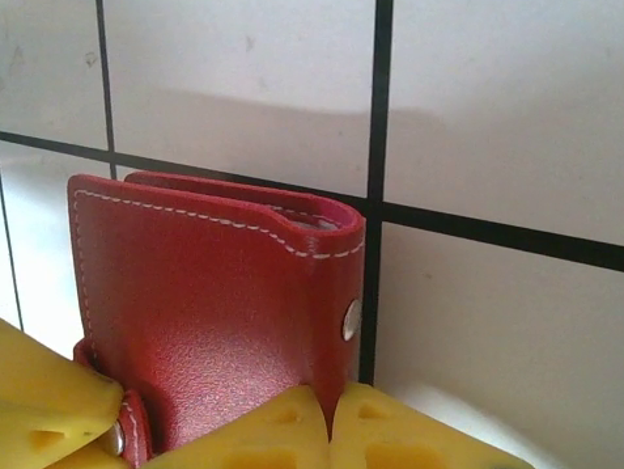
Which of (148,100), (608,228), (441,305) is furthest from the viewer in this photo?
(148,100)

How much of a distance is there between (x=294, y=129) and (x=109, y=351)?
0.222ft

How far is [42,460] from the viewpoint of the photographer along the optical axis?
102mm

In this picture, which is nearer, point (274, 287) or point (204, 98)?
point (274, 287)

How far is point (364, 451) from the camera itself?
6.8 centimetres

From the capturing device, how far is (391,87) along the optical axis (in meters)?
0.095

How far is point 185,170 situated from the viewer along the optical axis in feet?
0.462

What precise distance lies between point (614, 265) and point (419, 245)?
33 millimetres

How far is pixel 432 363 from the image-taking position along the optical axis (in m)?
0.102

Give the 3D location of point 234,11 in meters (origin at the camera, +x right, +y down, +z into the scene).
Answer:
(-0.018, -0.051, 0.117)

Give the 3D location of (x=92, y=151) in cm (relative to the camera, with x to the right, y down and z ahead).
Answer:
(-7.3, -2.8, 17.2)

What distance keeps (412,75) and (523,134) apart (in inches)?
0.89

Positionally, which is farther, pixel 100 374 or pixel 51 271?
pixel 51 271

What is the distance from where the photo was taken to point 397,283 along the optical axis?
103 millimetres

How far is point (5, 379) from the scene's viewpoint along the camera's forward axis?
0.101 meters

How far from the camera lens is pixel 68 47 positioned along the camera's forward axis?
168 millimetres

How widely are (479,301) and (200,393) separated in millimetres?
57

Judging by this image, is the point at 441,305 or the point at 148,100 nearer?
the point at 441,305

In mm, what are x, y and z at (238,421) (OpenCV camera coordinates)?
(-11, 28, 78)

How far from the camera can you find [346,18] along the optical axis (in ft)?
0.322

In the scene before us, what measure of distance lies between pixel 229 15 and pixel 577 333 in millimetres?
97

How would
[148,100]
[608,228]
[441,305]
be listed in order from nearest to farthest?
[608,228] < [441,305] < [148,100]

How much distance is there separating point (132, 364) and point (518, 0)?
10.5 centimetres
